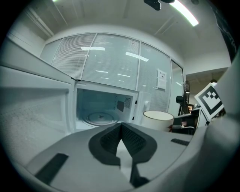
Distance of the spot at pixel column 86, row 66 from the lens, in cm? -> 92
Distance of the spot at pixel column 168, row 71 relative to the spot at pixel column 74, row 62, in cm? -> 235
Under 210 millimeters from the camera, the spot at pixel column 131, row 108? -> No
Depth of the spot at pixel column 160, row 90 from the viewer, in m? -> 1.20
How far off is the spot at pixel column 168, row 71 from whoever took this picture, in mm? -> 1236
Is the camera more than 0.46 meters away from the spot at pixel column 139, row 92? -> No
